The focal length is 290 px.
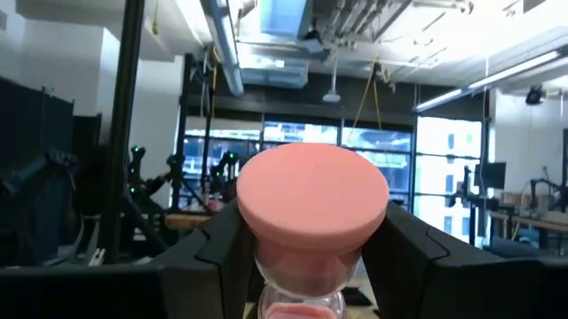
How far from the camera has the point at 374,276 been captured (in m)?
0.086

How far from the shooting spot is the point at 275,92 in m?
4.734

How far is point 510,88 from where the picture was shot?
4.703 meters

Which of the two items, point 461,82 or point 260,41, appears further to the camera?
point 461,82

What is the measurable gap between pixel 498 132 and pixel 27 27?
22.457 ft

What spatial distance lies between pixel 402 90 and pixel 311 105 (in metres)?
1.576

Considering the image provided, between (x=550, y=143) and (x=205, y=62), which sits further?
(x=550, y=143)

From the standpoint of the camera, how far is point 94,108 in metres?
3.561

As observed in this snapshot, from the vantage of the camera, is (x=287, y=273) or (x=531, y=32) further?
(x=531, y=32)

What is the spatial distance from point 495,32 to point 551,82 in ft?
7.129

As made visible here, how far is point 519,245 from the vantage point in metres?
2.867

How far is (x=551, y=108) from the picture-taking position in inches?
179.03

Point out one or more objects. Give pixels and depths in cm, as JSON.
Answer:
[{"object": "pink cap", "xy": [312, 199], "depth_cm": 7.3}]

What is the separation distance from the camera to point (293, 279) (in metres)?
0.078

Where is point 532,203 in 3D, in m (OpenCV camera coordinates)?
(2.755, 0.520, 3.118)

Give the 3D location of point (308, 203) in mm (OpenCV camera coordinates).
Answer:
(7, 12, 72)

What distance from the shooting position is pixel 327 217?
0.069 meters

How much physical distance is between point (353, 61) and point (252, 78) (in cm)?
157.2
